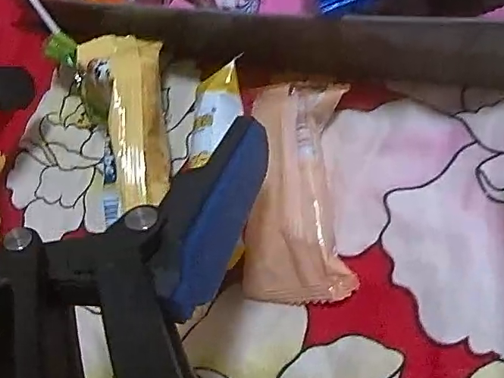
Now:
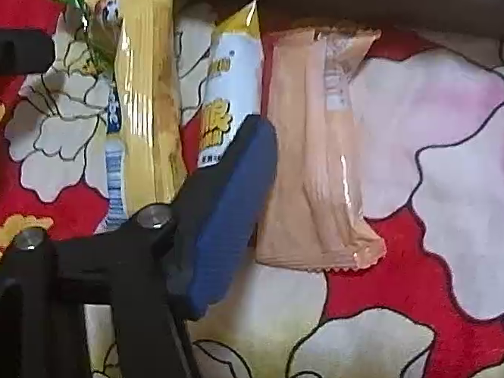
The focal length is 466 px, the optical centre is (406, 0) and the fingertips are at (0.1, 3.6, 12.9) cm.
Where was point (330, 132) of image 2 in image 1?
[303, 180]
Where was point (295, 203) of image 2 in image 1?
[275, 243]
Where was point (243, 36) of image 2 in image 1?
[223, 94]
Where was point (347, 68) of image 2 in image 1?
[319, 120]
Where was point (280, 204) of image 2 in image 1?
[261, 245]
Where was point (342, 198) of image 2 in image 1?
[316, 239]
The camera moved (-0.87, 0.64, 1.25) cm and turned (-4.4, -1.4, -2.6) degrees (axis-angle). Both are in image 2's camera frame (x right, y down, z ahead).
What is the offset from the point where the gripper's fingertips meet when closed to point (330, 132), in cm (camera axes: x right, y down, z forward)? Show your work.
Match in image 1: (303, 180)
Lens distortion: too large to triangulate
Estimated depth ≈ 11.9 cm
Right of the camera = (x − centre x) × depth ÷ focal length = (330 − 406) × 11.9 ÷ 466 = -1.9 cm
Down from the camera = (y − centre y) × depth ÷ focal length = (132 − 0) × 11.9 ÷ 466 = 3.4 cm
From the fingertips = (right, down, depth) − fingertips = (-1.9, 3.4, 11.9) − (0.1, 3.6, 12.9) = (-2.0, -0.2, -1.0) cm
Is that point where the fingertips would close? maybe
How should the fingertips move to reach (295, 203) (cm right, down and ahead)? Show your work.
Match in image 1: (275, 243)
Lens distortion: too large to triangulate
Estimated depth ≈ 11.1 cm
Right of the camera ≈ -2.9 cm
Down from the camera ≈ 5.3 cm
From the fingertips = (right, down, depth) − fingertips = (-2.9, 5.3, 11.1) − (0.1, 3.6, 12.9) = (-3.0, 1.7, -1.8) cm
Is that point where the fingertips would close? maybe
